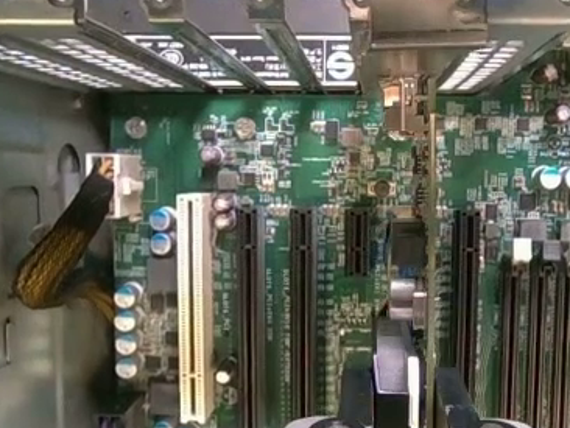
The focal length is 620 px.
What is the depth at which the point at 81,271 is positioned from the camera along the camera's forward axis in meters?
0.229

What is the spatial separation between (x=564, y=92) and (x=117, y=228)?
0.582 feet

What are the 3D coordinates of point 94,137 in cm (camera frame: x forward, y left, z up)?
(24.6, 7.3, 2.9)

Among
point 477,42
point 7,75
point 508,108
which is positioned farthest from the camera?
point 508,108

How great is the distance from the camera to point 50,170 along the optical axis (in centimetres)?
21.7

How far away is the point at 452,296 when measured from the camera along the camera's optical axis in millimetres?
229

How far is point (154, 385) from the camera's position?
0.797ft

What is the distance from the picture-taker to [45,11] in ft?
0.421

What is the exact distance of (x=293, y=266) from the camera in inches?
9.10

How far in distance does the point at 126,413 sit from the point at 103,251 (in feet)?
0.204

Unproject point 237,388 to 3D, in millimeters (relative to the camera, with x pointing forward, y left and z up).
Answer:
(239, 18, -67)

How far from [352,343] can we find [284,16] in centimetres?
14.6

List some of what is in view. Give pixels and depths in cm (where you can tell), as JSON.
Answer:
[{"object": "gpu", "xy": [397, 313]}, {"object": "motherboard", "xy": [326, 154], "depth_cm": 23.4}]

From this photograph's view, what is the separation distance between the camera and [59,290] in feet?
0.608

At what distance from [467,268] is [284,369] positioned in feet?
0.265

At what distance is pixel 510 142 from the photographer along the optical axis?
0.224 meters

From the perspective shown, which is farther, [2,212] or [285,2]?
[2,212]
